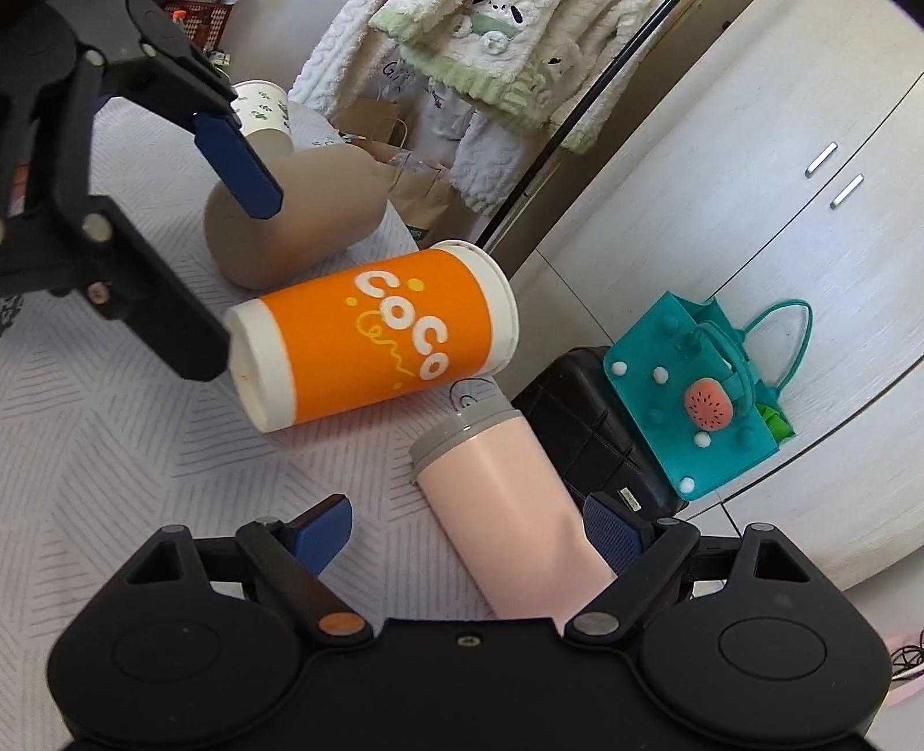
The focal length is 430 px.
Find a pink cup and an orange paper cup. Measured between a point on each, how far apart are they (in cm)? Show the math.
Pink cup: pixel (489, 480), depth ≈ 18.5 cm
Orange paper cup: pixel (392, 327), depth ≈ 18.7 cm
Difference in the image plane ≈ 8.0 cm
Depth difference = 18.7 − 18.5 = 0.2 cm
Distance = √(difference in the image plane² + depth difference²) = √(8.0² + 0.2²) = 8.0 cm
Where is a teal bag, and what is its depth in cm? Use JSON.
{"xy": [681, 371], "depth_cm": 59.2}
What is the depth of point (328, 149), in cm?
23.4
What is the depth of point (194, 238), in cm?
22.6
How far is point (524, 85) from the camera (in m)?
0.596
